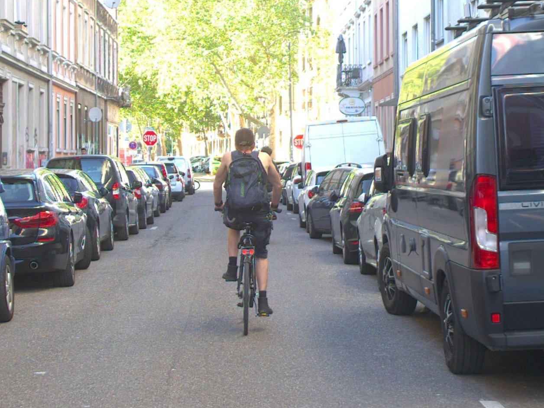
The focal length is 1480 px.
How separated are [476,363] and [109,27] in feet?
190

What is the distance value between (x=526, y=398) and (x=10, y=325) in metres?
5.92

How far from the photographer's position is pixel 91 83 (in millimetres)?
59064

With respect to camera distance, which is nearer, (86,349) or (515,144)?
(515,144)

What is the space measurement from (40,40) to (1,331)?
32162 mm

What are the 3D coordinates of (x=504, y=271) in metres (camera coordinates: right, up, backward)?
(1.48, -0.42, -9.47)

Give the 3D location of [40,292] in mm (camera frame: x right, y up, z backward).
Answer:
(-2756, -1040, -17591)

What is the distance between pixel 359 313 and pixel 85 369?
458 cm

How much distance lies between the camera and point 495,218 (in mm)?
9409

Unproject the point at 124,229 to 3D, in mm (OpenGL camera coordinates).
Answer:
(-2580, -445, -25973)

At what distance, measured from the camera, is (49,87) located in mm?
47021

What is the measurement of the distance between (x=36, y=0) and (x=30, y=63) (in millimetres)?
2531

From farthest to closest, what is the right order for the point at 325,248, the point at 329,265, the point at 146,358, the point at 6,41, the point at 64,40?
1. the point at 64,40
2. the point at 6,41
3. the point at 325,248
4. the point at 329,265
5. the point at 146,358

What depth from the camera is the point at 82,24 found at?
188 feet

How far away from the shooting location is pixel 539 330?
9.40 metres

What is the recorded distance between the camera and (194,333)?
1290 centimetres

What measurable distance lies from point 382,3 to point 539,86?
173 ft

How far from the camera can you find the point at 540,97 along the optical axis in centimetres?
939

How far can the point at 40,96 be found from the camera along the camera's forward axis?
147 feet

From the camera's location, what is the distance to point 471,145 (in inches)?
373

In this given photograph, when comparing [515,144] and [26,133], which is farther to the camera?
[26,133]

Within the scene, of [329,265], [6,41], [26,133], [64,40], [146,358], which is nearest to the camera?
[146,358]
